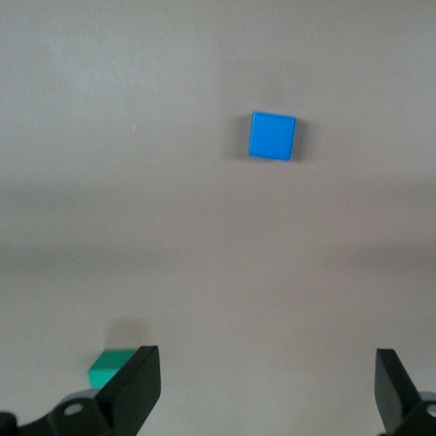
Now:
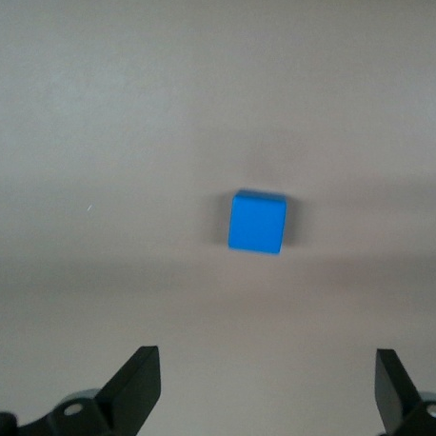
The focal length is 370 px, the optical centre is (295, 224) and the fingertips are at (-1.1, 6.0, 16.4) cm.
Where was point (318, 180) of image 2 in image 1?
[322, 105]
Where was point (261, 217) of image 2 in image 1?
[274, 129]
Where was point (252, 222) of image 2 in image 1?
[267, 132]
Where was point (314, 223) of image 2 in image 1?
[318, 141]
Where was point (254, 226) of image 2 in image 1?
[269, 136]
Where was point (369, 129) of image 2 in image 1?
[366, 63]
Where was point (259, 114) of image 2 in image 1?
[273, 49]
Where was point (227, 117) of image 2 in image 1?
[246, 50]
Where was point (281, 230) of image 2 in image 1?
[290, 141]
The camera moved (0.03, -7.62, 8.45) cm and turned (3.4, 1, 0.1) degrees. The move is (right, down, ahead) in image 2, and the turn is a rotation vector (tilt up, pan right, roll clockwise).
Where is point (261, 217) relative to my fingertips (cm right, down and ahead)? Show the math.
Match in image 1: (274, 129)
Lens distortion: small
Without the rotation = (274, 129) rotated by (-3.4, -1, -0.1) degrees = (268, 152)
Parallax in y = 152 − 217 = -65 px
Pixels from centre = 152 − 224 = -72 px
Depth = (focal length × move down − pixels from centre × move ahead) / parallax = (370 × (-7.62) − (-72) × 8.45) / (-65) = (-2819.4 − (-608.4)) / (-65) = -2211 / (-65) = 34.0 cm
Right of the camera = (x − centre x) × depth / focal length = (261 − 295) × 34.0 / 370 = -3.1 cm
Down from the camera = (y − centre y) × depth / focal length = (217 − 224) × 34.0 / 370 = -0.6 cm
Offset = (right, down, depth) − fingertips = (-3.1, -0.6, 34.0) − (-1.1, 6.0, 16.4) = (-2.0, -6.6, 17.6) cm
Between the fingers? no
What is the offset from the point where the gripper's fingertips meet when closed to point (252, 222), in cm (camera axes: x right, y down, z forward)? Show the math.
Match in image 1: (267, 132)
Lens distortion: small
Without the rotation = (267, 132) rotated by (-3.4, -1, -0.1) degrees = (261, 155)
Parallax in y = 155 − 222 = -67 px
Pixels from centre = 155 − 224 = -69 px
Depth = (focal length × move down − pixels from centre × move ahead) / parallax = (370 × (-7.62) − (-69) × 8.45) / (-67) = (-2819.4 − (-583.05)) / (-67) = -2236.35 / (-67) = 33.4 cm
Right of the camera = (x − centre x) × depth / focal length = (252 − 295) × 33.4 / 370 = -3.9 cm
Down from the camera = (y − centre y) × depth / focal length = (222 − 224) × 33.4 / 370 = -0.2 cm
Offset = (right, down, depth) − fingertips = (-3.9, -0.2, 33.4) − (-1.1, 6.0, 16.4) = (-2.8, -6.2, 17.0) cm
Between the fingers? no
